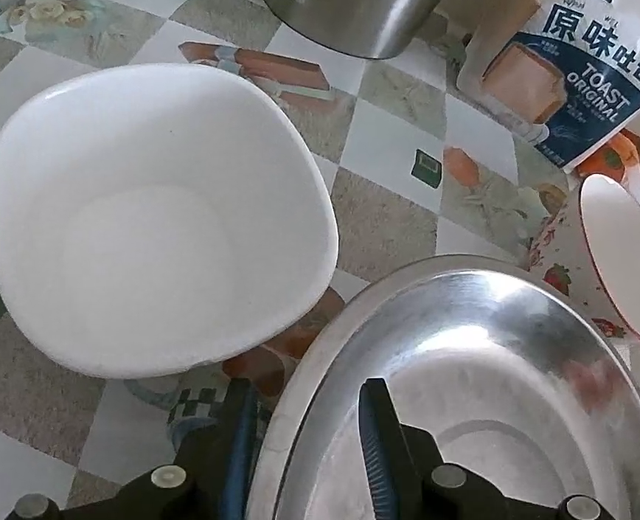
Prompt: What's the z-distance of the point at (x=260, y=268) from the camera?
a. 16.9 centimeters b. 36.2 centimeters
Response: a

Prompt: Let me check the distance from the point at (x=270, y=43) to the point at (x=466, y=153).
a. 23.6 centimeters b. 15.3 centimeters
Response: b

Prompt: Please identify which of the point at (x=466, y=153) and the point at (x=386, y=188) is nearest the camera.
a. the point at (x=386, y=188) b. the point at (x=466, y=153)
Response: a

